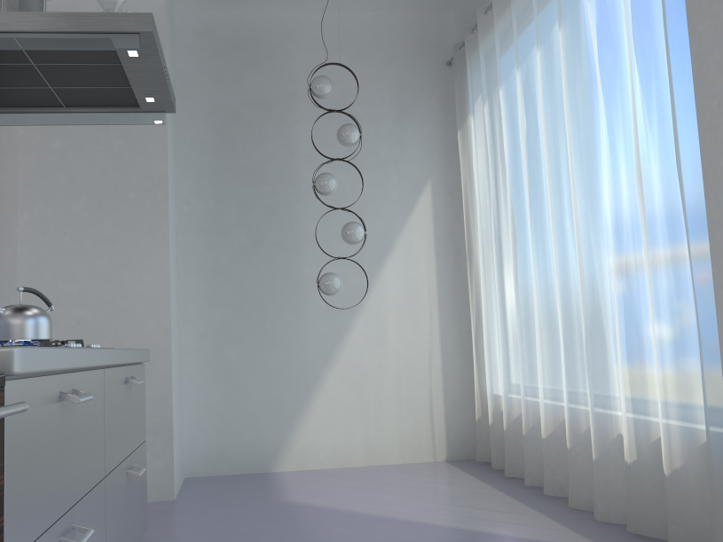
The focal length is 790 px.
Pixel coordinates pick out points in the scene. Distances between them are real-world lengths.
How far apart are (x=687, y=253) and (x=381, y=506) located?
85.9 inches

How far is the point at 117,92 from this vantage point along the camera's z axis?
3.44 meters

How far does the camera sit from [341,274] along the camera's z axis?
19.5 ft

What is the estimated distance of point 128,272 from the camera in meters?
4.87

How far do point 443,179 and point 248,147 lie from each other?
4.99 feet

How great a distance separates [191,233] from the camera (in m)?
5.81

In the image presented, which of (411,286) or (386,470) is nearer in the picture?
(386,470)

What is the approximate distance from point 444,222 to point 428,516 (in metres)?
2.64

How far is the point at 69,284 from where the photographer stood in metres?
4.81

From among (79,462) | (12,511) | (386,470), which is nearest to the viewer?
(12,511)

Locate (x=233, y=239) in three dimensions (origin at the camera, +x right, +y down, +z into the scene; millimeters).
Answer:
(-954, -232, 5848)

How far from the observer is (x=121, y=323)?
4832 mm

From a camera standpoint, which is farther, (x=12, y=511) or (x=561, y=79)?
(x=561, y=79)

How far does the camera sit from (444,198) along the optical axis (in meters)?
6.12

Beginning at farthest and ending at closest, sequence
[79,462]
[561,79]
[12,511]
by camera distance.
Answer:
[561,79]
[79,462]
[12,511]

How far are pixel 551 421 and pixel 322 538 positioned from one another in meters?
1.48

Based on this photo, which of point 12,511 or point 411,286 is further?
point 411,286

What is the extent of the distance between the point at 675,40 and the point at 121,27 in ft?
6.76

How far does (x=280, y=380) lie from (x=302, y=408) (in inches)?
10.2

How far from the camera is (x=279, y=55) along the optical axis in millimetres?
6043

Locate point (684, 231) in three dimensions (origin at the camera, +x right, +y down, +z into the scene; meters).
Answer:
(1.26, -0.15, 3.11)

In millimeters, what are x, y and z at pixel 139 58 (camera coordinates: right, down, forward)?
(-866, -828, 3034)

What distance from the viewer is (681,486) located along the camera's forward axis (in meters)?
3.10
